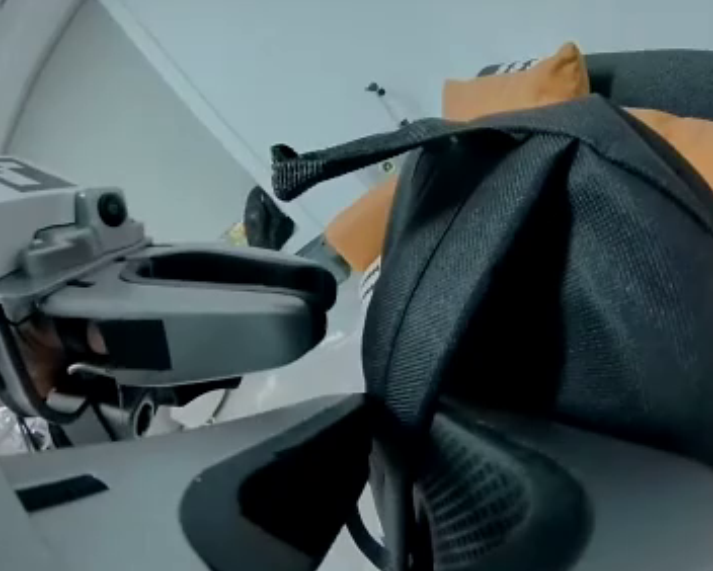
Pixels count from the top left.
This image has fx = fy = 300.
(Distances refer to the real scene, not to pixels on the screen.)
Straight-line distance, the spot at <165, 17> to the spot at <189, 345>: 226 cm.
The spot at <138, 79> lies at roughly 165 cm from the camera.
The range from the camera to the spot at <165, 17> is 129 cm.
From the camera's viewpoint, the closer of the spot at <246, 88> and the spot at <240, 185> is the spot at <246, 88>.
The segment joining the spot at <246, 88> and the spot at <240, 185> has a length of 74 cm.
